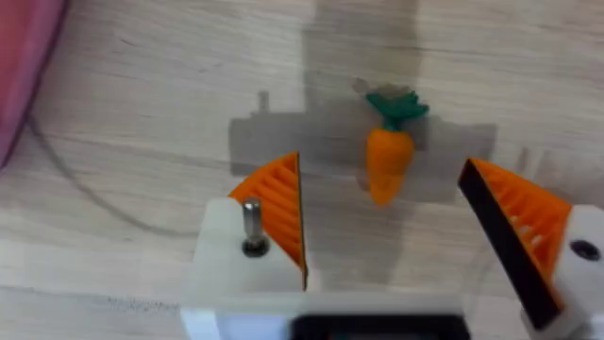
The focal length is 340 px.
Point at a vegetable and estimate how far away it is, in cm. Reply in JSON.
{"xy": [391, 147], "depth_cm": 21.2}
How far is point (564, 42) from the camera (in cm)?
21.5
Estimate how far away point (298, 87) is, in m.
0.218
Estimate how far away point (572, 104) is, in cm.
22.9
